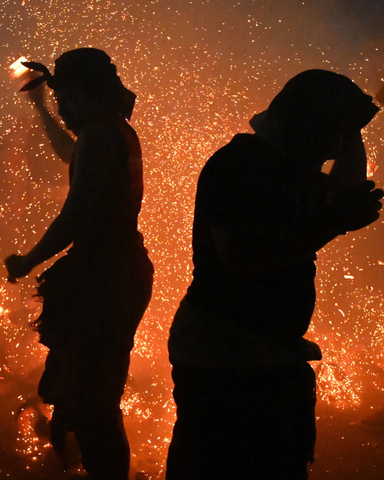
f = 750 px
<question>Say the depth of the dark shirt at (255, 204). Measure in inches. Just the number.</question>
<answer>74.3</answer>
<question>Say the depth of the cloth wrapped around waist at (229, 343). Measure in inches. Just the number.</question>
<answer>77.8</answer>
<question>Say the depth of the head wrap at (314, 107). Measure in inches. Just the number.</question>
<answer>76.4</answer>
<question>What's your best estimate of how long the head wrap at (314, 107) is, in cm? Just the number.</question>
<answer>32.3</answer>
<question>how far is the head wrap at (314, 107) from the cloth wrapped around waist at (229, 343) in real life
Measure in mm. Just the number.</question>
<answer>652</answer>
